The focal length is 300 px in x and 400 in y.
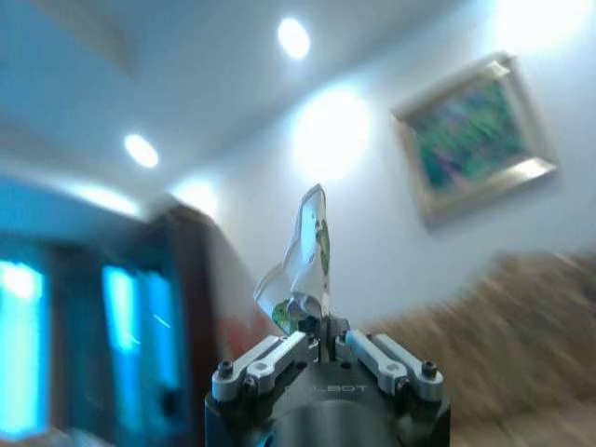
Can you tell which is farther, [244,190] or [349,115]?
[244,190]

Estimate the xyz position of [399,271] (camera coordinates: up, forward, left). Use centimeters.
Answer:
(-20.4, 194.7, -63.7)

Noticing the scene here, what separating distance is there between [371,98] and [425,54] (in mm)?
405

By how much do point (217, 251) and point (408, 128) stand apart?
5.598 feet

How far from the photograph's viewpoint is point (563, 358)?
1274 millimetres

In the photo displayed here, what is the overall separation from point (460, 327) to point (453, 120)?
0.977m

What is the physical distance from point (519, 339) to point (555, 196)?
0.698 metres

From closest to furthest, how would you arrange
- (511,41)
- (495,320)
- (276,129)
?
(495,320) < (511,41) < (276,129)

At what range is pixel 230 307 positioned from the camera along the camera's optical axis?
2.514 metres

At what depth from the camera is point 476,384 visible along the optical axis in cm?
139.8

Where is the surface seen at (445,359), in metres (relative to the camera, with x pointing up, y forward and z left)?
(-0.479, 1.471, -0.706)

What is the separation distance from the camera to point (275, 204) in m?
2.458

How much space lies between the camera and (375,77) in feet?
7.167

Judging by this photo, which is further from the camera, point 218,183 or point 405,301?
point 218,183

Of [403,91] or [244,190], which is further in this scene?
[244,190]

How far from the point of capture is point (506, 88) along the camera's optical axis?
1.785 meters

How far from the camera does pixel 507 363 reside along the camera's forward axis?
53.85 inches

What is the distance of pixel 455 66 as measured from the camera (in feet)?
6.380

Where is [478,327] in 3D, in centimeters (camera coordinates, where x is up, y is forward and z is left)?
(-36.0, 147.2, -86.6)

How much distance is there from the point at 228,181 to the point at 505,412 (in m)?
2.267

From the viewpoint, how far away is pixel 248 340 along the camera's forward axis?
7.445 feet

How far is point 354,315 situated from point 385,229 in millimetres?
473

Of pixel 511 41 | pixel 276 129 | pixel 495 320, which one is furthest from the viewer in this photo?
pixel 276 129
